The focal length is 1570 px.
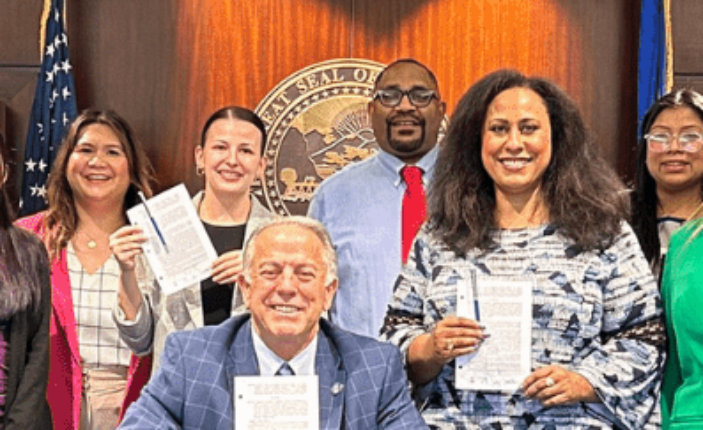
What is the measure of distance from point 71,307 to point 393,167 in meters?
1.04

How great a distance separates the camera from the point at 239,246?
183 inches

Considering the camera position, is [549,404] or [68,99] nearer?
[549,404]

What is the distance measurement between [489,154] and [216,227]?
1.17 metres

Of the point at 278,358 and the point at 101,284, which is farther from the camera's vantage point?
the point at 101,284

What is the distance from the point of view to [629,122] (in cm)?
595

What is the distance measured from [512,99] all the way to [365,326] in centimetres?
98

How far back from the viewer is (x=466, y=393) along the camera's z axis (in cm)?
367

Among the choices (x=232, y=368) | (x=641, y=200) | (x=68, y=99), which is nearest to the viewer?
(x=232, y=368)

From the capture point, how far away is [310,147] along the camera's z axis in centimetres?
594

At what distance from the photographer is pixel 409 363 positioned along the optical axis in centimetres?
366

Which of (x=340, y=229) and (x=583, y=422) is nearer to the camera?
(x=583, y=422)

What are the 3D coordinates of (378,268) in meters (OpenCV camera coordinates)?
(0.08, 0.16, 4.59)

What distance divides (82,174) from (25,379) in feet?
2.12

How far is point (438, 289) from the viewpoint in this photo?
3713 millimetres

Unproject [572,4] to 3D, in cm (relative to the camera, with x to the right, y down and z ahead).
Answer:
(83, -79, 599)

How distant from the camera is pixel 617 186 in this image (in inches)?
151

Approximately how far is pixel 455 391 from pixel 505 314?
10.9 inches

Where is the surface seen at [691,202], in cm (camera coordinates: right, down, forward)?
(95, -3, 442)

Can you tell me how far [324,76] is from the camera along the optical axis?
5953 millimetres

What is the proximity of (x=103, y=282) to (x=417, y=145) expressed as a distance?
3.32 ft

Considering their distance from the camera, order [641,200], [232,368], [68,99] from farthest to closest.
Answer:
[68,99]
[641,200]
[232,368]

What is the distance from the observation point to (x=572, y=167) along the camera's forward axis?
3.81m
